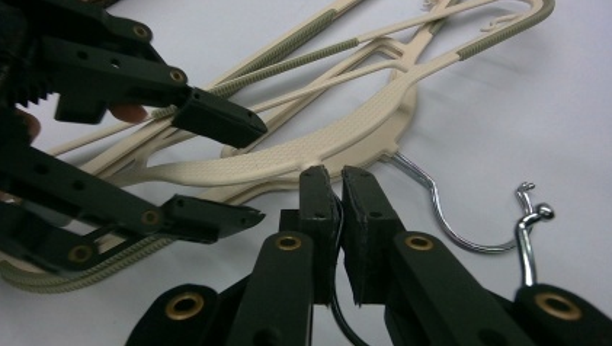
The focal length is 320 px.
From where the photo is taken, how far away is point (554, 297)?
0.055 meters

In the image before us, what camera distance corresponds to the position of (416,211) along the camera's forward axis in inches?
6.71

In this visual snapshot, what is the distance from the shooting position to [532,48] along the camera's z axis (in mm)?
223

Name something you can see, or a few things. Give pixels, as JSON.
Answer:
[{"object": "hangers", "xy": [391, 144]}]

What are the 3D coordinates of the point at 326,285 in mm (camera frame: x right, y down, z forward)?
(5, 27, 75)

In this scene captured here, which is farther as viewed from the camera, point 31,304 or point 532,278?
point 31,304

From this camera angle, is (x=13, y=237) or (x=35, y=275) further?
(x=35, y=275)

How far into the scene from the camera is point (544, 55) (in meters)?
0.218

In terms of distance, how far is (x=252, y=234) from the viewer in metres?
0.175

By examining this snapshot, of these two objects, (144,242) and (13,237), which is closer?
(13,237)

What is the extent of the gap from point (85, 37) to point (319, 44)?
7.20 inches

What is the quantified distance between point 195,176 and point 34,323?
126 millimetres

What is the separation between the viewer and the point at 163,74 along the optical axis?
0.117 metres

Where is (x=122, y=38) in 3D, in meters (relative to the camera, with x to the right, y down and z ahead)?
(-0.065, -0.048, 0.112)

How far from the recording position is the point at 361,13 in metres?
0.270

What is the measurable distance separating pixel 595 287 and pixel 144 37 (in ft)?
0.715

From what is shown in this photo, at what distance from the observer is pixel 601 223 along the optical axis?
0.155 m

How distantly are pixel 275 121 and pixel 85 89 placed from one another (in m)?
0.116
